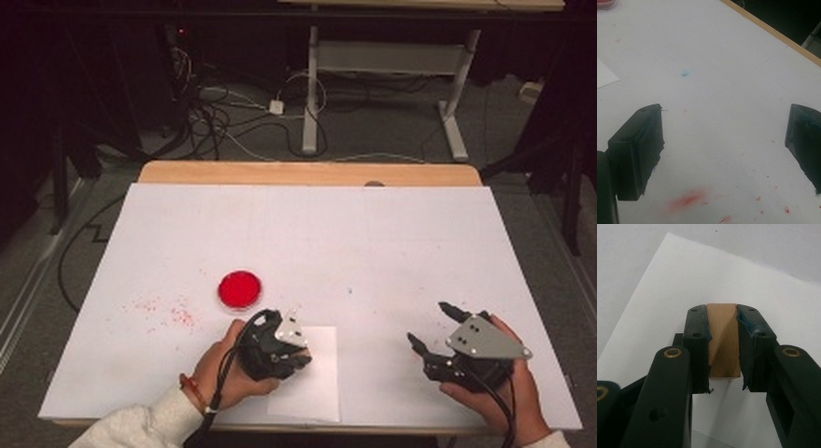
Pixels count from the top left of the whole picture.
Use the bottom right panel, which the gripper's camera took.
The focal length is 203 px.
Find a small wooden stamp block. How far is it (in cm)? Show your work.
Position in the image: (724, 341)
Edges: (722, 303), (725, 376)
Size in the image = sqrt((725 - 722)^2 + (376 - 303)^2) = 73 px
True size ≈ 3.6 cm
Depth = focal length * true size / size in the image = 203 * 3.6 / 73 = 10.0 cm
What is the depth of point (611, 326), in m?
0.12
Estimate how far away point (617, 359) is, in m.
0.12
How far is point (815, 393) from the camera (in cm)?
5.8
